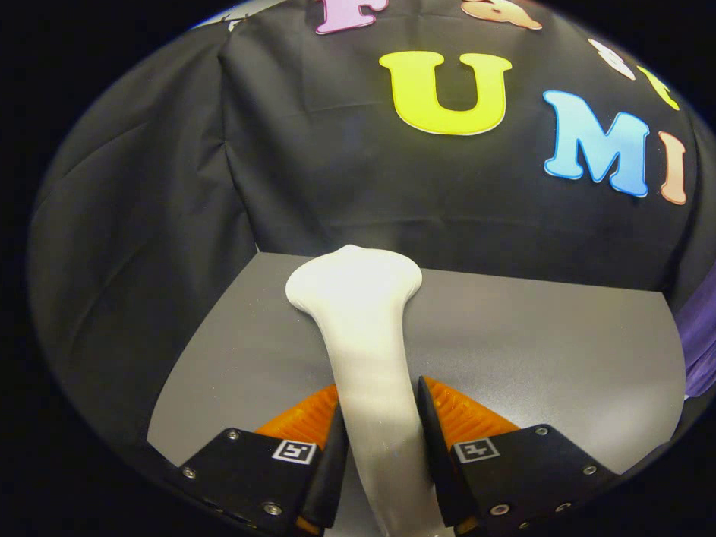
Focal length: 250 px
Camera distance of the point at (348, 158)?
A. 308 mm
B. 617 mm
B.

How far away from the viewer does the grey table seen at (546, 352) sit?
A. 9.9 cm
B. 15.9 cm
B.

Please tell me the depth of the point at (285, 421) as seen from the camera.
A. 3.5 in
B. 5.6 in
A.

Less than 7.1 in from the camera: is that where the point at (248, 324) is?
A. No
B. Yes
A.

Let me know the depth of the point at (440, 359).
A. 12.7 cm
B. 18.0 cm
B.

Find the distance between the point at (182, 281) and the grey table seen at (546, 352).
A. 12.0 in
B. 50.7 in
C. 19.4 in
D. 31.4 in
D.

